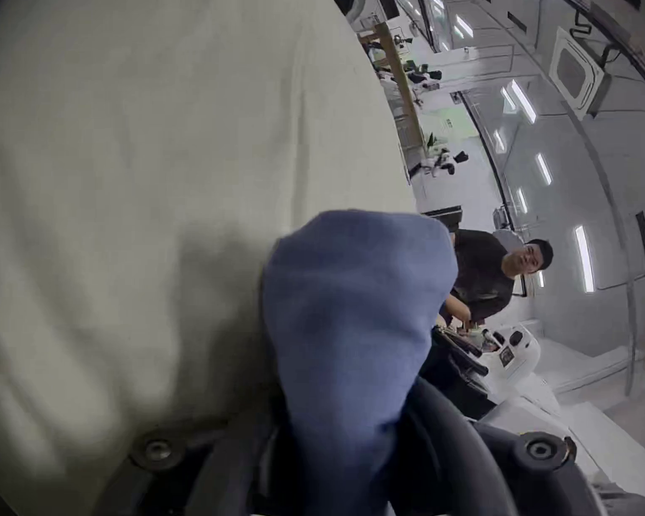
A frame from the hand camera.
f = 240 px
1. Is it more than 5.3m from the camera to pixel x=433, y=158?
no
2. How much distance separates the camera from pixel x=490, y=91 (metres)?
about 4.78m
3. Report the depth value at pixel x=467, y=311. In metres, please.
about 1.12m
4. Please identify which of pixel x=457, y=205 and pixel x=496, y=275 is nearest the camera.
pixel x=496, y=275
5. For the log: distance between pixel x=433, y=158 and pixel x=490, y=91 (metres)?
about 4.56m
